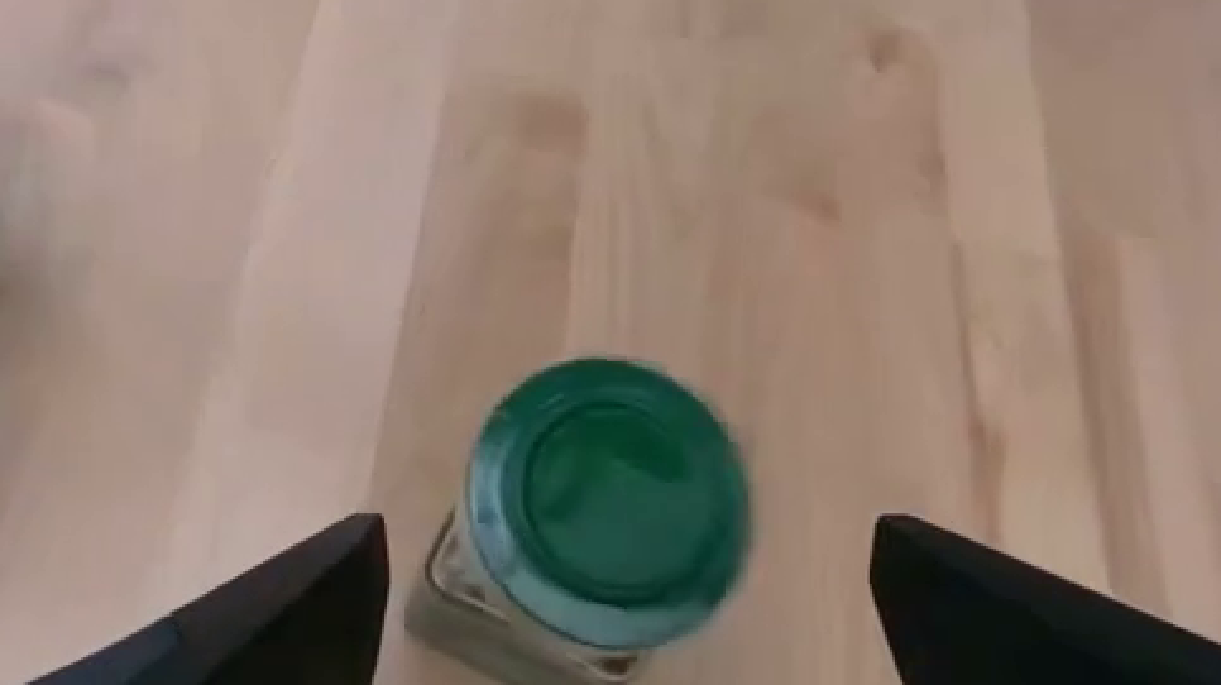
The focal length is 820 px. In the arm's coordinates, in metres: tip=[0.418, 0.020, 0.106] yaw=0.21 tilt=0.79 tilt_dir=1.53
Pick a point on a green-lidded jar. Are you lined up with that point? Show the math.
Green-lidded jar: at (582, 567)
Going straight down, the gripper lands at: (610, 577)
Gap right in the image ≈ -0.004 m
Gap up in the image ≈ 0.002 m
Image right, in the arm's axes = (cos(yaw), sin(yaw)) = (cos(0.21), sin(0.21)) = (0.978, 0.208)
Image up, in the arm's axes = (-sin(yaw), cos(yaw)) = (-0.208, 0.978)
Move = gap right × image right + gap up × image up = -0.004 × (0.978, 0.208) + 0.002 × (-0.208, 0.978) = (-0.004, 0.001) m
Goal = tip + move = (0.418, 0.020) + (-0.004, 0.001) = (0.414, 0.021) m
Distance to move = √((-0.004)² + 0.001²) = 0.004 m
Lined up (within 0.02 m)? 0.004 < 0.02, so yes
